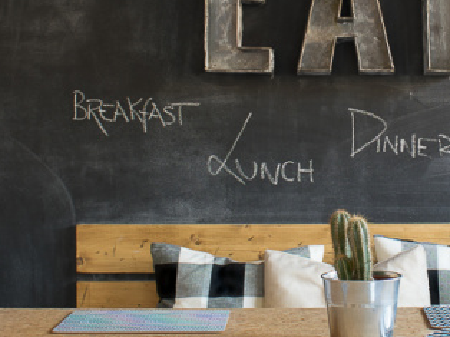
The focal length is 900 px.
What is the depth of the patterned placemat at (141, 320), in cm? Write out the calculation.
Opposite edges: (61, 321), (228, 321)
Real size ≈ 32.9 cm
Apparent size = 228 - 61 = 167 px
Depth = focal length * real size / apparent size = 900 * 32.9 / 167 = 177.3 cm
